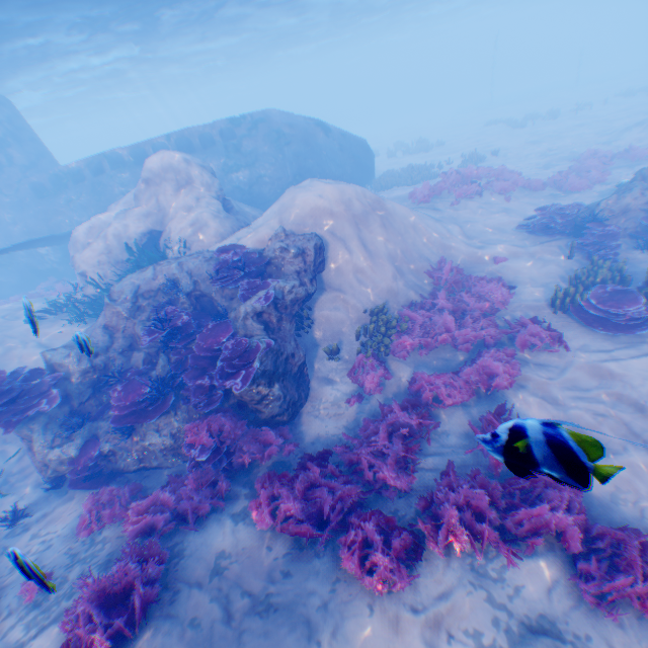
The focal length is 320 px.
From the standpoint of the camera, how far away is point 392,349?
902 centimetres

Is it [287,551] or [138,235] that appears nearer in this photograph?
[287,551]

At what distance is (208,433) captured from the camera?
6.53 meters

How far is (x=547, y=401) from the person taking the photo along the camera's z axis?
7023mm

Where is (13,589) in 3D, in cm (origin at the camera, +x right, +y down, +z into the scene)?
(-540, 463, 564)

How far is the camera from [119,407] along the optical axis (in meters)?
7.13

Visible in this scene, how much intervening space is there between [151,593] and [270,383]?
12.8 ft

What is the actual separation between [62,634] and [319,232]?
977 centimetres

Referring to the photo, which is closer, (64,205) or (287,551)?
(287,551)

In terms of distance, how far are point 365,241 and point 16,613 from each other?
10.8 m

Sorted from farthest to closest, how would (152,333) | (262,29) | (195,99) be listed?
(195,99), (262,29), (152,333)

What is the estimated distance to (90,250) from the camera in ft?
43.2

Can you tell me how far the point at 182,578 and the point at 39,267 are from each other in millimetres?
23356

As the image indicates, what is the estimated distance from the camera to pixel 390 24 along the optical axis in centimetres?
4403

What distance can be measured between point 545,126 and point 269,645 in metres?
38.9

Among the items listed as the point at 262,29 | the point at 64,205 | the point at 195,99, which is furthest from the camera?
the point at 195,99

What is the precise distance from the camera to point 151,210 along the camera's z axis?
13.7 metres

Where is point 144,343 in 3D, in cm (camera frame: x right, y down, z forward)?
(-416, 46, 750)

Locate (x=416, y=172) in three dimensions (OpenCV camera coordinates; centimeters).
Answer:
(652, -1065, 2280)

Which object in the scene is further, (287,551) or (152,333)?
(152,333)

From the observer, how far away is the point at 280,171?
18875 millimetres

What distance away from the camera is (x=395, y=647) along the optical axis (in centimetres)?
401

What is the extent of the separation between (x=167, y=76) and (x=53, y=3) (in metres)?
27.9
